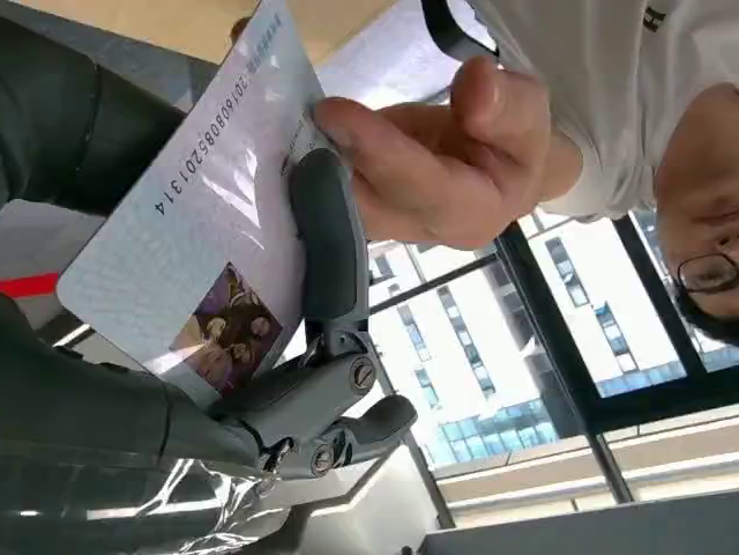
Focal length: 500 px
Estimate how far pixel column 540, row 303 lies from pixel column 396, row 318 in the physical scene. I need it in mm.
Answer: Approx. 1256 millimetres
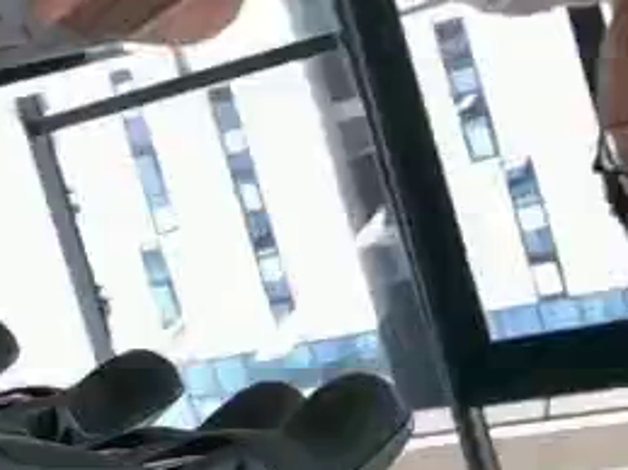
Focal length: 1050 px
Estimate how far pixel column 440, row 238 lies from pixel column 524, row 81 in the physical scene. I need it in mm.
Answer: Approx. 556 millimetres
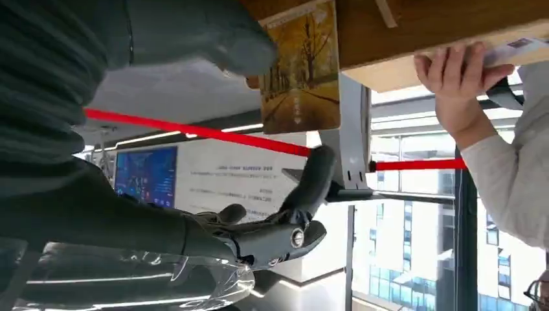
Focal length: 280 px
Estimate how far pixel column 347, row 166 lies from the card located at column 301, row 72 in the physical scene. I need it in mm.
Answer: Approx. 1169 millimetres
